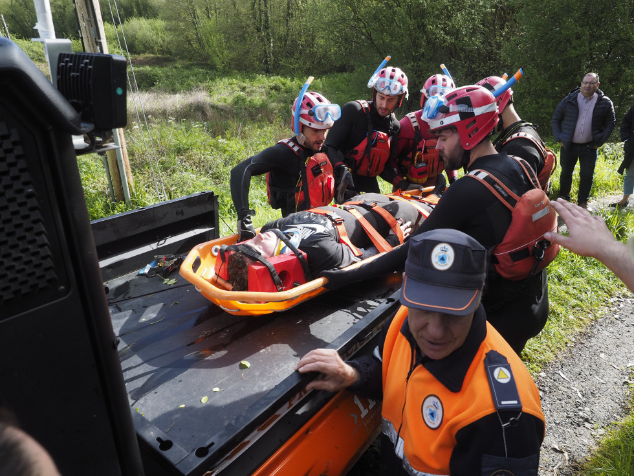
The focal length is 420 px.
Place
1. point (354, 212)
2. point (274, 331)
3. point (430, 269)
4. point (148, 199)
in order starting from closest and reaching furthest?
point (430, 269) < point (274, 331) < point (354, 212) < point (148, 199)

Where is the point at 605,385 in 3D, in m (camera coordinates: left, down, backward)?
(-2.58, 1.32, -3.73)

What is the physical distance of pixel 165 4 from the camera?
33.5m

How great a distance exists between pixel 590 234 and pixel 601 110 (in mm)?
7054

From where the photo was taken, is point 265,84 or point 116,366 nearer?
point 116,366

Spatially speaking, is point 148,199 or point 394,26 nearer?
point 148,199

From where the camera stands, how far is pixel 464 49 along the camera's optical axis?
2053cm

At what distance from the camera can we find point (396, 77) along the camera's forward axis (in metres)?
4.72

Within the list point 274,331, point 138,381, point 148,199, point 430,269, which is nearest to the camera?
point 430,269

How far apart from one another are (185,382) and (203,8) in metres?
35.1

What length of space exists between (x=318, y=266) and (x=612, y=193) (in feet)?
26.9

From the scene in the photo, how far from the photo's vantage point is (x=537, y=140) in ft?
12.3

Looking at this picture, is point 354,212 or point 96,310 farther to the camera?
point 354,212

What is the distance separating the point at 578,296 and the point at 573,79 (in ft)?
44.3

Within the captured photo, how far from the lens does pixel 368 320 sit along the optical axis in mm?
2457

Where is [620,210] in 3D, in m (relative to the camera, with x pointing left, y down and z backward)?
(-5.33, -0.48, -7.32)

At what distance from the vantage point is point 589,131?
7301 mm

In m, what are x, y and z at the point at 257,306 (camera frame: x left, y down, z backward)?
(0.38, 0.44, -2.71)

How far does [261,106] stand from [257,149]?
295 inches

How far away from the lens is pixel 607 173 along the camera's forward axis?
9.13 metres

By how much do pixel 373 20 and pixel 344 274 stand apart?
69.0 ft

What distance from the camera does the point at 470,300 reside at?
1.57m

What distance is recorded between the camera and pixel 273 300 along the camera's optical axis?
264cm
